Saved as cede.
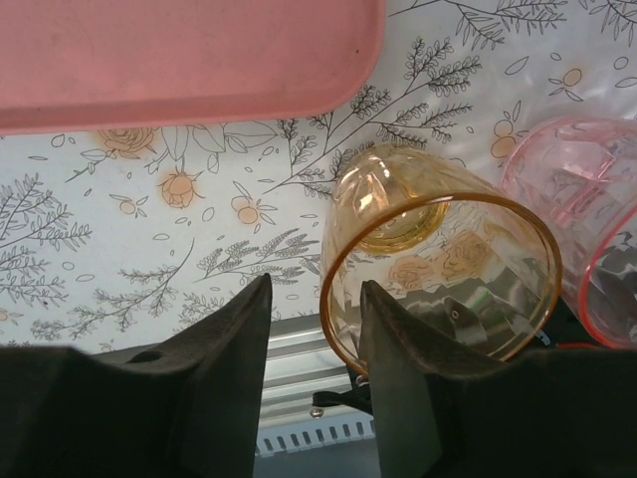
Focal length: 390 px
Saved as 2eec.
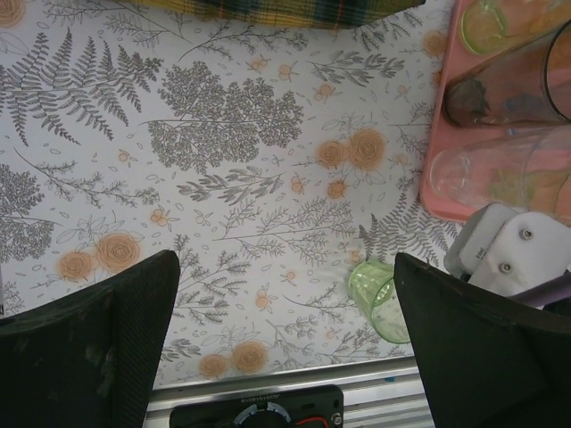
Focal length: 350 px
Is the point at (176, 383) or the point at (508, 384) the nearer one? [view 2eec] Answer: the point at (508, 384)
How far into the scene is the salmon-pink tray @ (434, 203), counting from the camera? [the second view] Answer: 41.2 cm
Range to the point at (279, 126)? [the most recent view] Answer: 36.5 cm
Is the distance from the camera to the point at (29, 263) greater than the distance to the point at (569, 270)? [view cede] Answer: yes
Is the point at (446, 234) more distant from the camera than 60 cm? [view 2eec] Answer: no
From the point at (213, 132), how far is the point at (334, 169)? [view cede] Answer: 6.3 cm
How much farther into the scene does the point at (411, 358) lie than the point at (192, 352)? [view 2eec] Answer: 6.4 cm
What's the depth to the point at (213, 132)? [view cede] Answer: 19.1 cm
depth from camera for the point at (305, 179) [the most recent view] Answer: 37.9 cm
